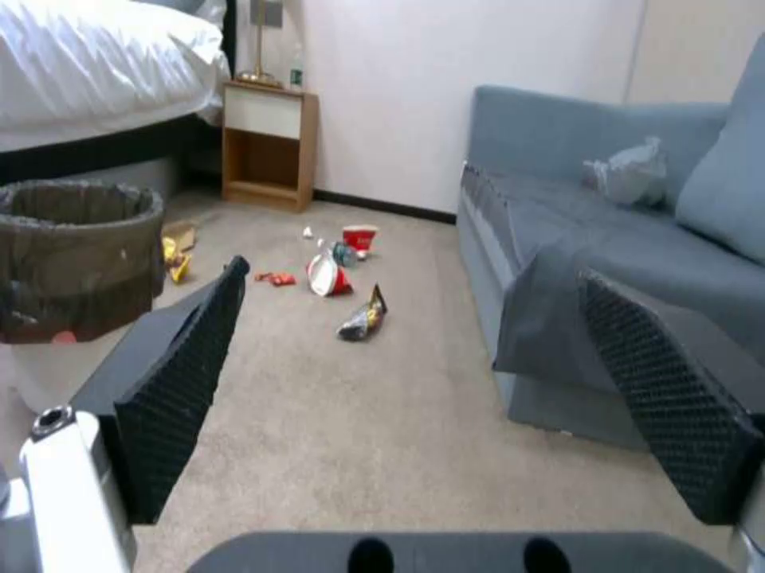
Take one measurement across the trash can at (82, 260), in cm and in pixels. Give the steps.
Actual size: about 27.2 cm
Edges: (82, 181), (82, 341)
Apparent size = 341 - 181 = 160 px
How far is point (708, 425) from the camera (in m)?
0.068
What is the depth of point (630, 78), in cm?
189.1
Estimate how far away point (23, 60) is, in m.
0.867
